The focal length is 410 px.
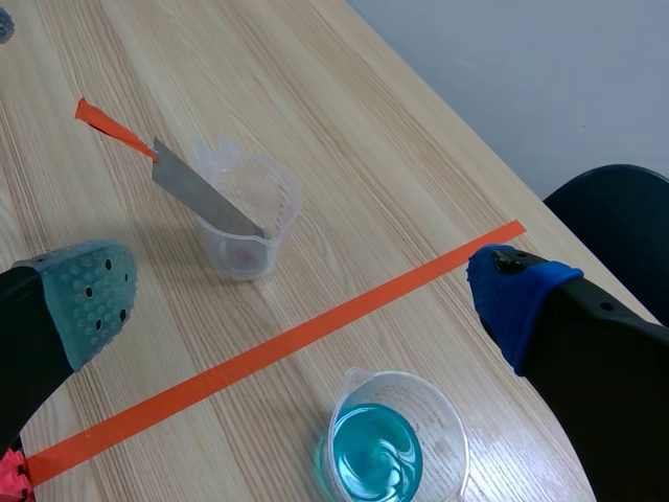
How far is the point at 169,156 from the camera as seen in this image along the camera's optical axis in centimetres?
30.6

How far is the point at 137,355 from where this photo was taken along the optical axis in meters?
0.332

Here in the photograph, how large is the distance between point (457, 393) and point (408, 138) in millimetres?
340

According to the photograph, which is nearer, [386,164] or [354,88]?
[386,164]

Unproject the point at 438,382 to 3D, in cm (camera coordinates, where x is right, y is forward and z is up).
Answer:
(9.0, 37.8, -12.4)

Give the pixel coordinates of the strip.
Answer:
(200, 192)

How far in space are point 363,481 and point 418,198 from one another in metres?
0.320

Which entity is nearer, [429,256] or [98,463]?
[98,463]

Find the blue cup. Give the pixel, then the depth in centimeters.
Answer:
[396, 445], 32.6 centimeters

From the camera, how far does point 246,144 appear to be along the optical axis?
48.8 cm

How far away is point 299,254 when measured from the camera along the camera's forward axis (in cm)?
42.1

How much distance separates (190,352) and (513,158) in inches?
40.60

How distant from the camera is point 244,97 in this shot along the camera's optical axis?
532mm

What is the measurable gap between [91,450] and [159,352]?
8.0 cm

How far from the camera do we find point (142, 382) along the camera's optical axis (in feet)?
1.057

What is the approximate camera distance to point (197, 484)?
29.4 cm

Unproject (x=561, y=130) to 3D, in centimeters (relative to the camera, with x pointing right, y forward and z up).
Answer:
(55.6, 102.0, 29.9)

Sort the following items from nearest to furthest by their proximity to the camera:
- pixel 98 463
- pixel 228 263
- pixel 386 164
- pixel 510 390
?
1. pixel 98 463
2. pixel 228 263
3. pixel 510 390
4. pixel 386 164

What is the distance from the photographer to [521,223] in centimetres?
52.0
